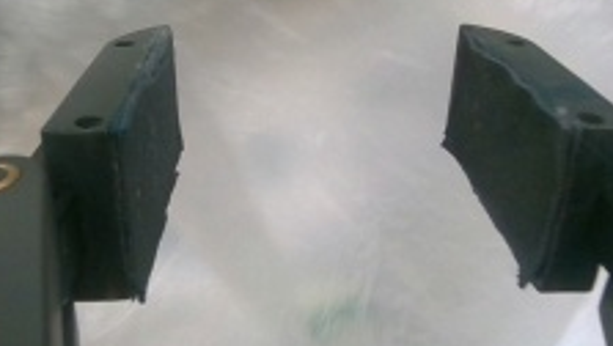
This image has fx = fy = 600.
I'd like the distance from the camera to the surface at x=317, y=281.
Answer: 272 mm
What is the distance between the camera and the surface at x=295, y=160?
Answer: 318 mm
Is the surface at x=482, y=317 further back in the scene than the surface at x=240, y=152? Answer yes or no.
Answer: no
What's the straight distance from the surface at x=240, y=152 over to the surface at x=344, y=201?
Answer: 69 mm
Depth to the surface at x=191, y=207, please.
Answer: 317 mm
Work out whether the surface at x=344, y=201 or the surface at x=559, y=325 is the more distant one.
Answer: the surface at x=344, y=201
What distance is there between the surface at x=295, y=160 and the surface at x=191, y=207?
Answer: 60 mm
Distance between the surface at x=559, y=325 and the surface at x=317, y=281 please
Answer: 98 mm
